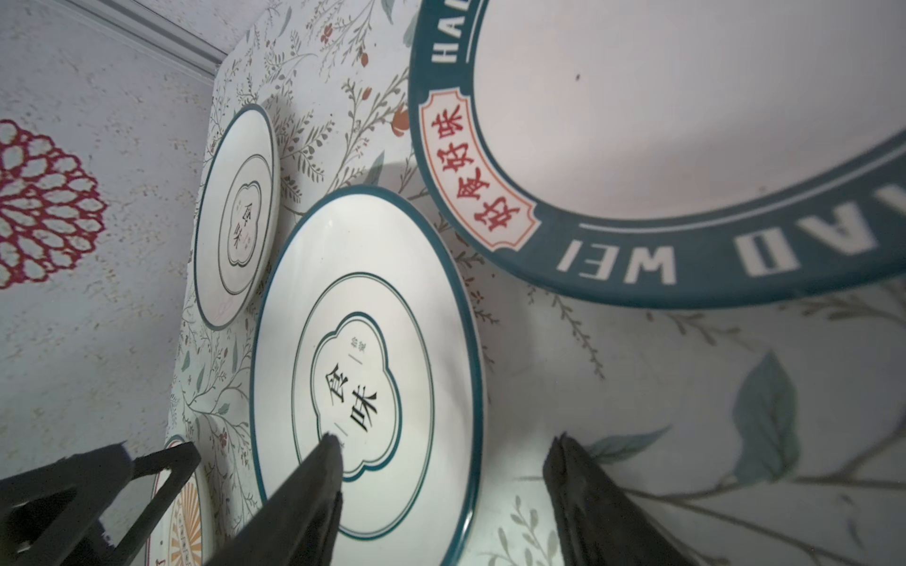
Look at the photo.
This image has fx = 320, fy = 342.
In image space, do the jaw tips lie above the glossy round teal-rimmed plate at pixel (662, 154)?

no

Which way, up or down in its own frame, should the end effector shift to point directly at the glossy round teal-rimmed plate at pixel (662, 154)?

up

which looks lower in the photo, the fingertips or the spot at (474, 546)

the spot at (474, 546)

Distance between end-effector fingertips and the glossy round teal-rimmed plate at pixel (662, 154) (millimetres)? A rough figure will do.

105

